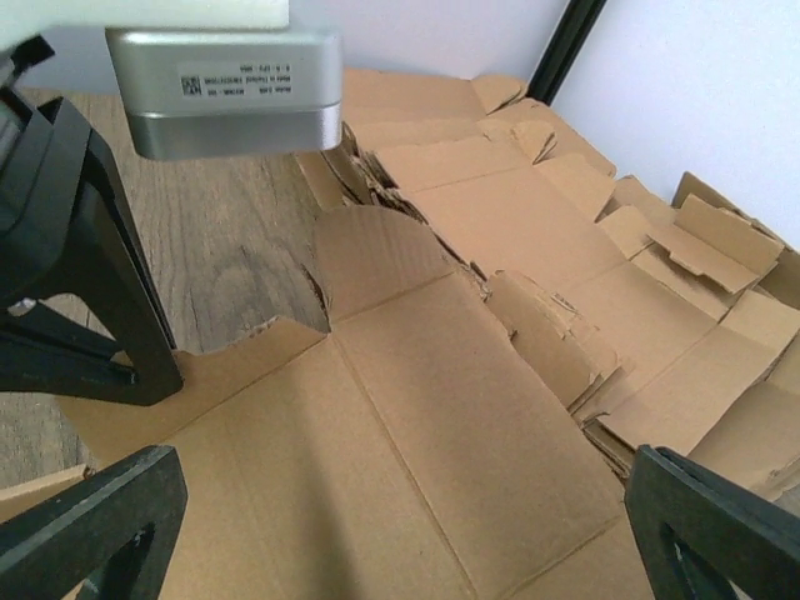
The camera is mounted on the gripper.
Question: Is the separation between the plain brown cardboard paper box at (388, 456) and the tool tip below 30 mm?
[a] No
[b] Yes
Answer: a

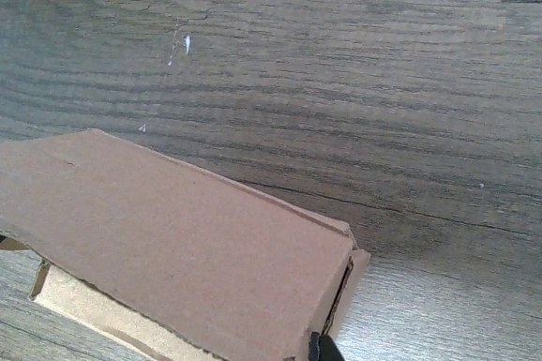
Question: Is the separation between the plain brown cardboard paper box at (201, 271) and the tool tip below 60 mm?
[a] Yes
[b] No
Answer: a

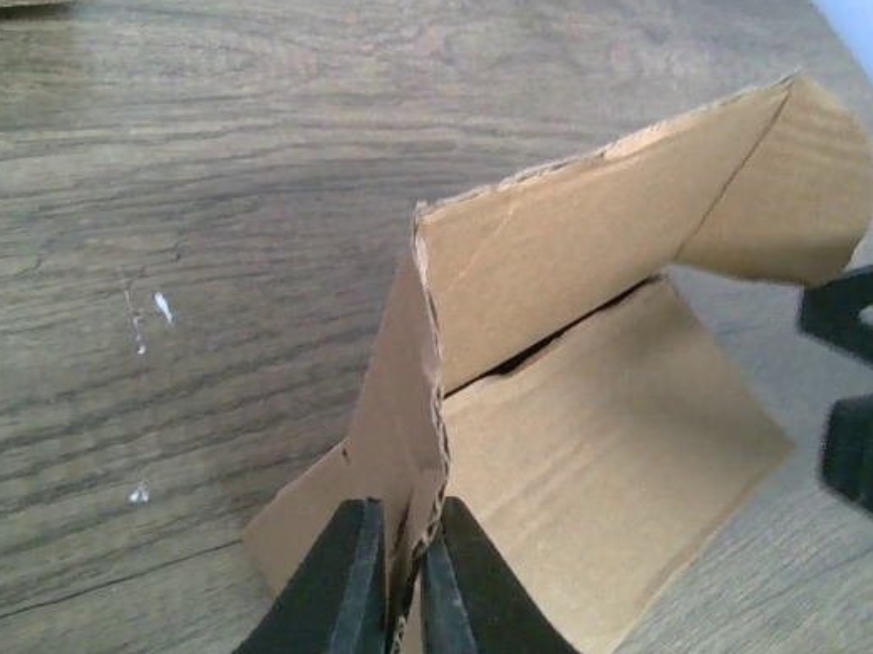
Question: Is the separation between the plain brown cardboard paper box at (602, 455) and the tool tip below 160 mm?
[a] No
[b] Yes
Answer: b

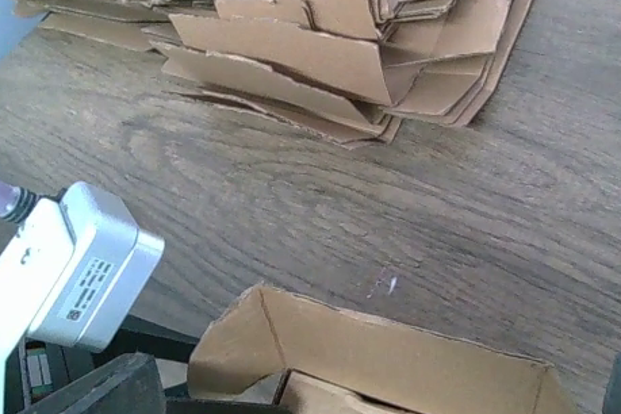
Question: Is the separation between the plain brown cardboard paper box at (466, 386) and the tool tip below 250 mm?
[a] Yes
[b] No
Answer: a

